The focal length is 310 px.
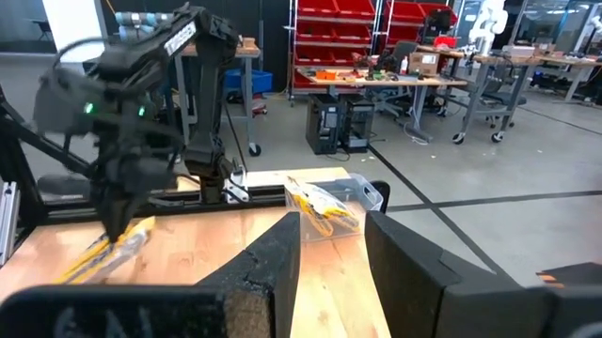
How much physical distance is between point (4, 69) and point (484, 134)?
7.062 meters

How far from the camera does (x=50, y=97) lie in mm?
339

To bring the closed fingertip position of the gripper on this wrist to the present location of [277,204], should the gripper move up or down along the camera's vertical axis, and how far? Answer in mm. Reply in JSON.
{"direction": "down", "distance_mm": 63}

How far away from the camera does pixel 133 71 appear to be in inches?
16.08

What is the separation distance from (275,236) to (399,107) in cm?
455.6

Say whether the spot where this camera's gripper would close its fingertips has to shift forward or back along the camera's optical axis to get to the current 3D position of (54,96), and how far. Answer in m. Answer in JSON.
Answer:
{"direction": "forward", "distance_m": 0.230}

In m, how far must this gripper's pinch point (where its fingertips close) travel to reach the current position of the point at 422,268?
0.047

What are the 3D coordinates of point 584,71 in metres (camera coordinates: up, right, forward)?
(1.762, 5.010, 5.331)

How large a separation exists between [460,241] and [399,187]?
72.2cm

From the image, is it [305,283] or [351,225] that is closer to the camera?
[305,283]

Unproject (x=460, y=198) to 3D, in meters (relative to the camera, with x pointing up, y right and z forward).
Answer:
(-0.228, 1.302, 2.484)

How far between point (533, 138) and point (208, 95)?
14.873 feet

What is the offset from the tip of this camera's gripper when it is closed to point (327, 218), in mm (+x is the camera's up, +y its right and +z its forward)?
(-77, 41, 500)

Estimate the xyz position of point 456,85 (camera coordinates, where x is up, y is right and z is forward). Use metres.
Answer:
(0.942, 1.709, 3.335)

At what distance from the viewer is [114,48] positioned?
427mm

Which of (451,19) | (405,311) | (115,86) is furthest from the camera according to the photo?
(451,19)

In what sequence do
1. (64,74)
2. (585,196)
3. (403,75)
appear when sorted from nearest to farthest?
(64,74), (585,196), (403,75)

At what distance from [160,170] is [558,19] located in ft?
21.217

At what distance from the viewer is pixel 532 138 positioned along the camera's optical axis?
151.85 inches

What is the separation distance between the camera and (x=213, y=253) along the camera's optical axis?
58.8 cm

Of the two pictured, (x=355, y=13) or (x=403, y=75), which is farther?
(x=355, y=13)

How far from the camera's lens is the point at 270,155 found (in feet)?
9.875

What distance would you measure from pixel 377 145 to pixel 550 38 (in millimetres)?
3902

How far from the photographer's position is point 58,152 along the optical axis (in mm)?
571

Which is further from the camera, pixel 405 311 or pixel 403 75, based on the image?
pixel 403 75

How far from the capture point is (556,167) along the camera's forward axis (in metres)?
3.118

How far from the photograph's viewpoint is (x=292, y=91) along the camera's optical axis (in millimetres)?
4530
